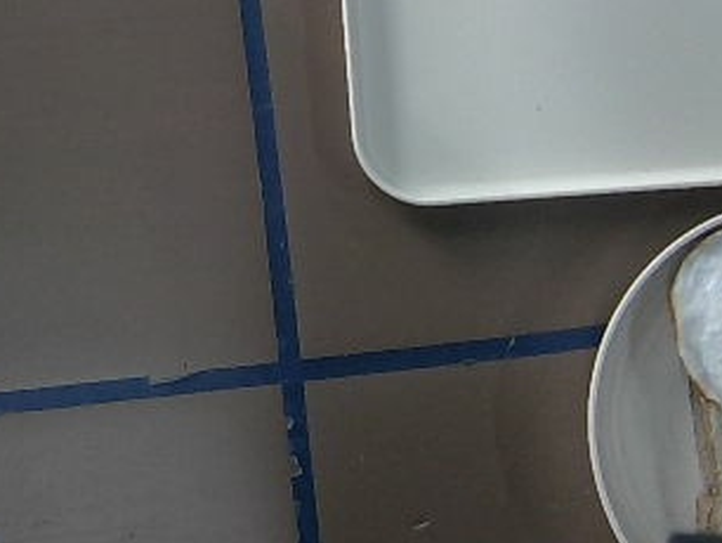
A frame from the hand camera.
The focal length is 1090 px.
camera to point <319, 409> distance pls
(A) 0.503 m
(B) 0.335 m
(A) 0.503 m
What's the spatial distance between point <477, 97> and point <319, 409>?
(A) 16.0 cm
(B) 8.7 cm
(A) 16.0 cm
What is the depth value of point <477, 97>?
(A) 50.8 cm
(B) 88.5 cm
(A) 50.8 cm
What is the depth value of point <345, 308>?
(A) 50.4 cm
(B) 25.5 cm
(A) 50.4 cm
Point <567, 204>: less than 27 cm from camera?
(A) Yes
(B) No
(B) No
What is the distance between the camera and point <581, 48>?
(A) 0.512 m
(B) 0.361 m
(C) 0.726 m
(A) 0.512 m
